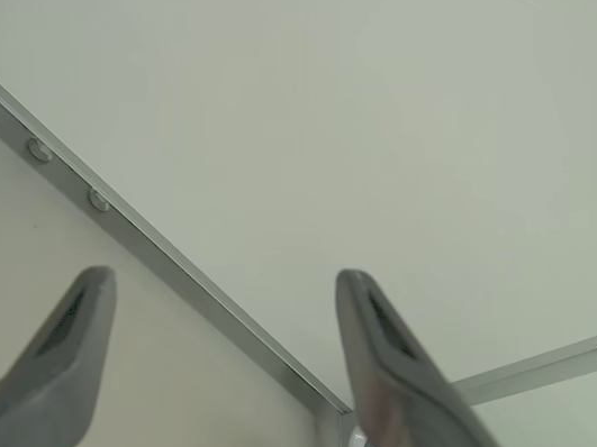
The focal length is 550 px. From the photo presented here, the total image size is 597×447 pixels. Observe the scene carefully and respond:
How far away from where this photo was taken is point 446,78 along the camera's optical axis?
0.58 metres

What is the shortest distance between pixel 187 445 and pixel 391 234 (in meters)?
0.38

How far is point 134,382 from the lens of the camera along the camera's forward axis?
66.6 centimetres

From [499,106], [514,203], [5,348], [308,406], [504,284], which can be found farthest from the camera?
[308,406]

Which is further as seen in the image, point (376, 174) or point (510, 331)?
point (510, 331)

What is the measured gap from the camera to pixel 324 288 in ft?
2.51

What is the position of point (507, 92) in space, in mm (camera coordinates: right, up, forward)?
(206, 130, 588)

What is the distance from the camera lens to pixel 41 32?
1.811ft

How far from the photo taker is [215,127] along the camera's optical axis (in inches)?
24.36

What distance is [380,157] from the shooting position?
2.095ft

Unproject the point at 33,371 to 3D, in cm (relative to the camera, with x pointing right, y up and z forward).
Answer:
(-3.9, -2.2, 7.5)

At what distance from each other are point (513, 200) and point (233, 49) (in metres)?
0.36

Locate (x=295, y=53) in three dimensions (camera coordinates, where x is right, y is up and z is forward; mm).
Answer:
(-4, 172, 566)

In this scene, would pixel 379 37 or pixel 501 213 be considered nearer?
pixel 379 37

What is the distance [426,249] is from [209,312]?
0.35 m

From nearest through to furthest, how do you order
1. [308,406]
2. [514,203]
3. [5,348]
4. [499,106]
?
1. [5,348]
2. [499,106]
3. [514,203]
4. [308,406]

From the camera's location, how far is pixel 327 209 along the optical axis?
684 millimetres

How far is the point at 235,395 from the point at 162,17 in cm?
54.8

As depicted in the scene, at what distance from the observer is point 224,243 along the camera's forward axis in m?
0.72

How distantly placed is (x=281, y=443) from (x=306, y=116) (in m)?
0.54

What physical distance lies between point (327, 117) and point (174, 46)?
0.18 meters

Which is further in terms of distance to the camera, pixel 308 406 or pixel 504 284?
pixel 308 406

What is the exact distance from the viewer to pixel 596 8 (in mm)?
536
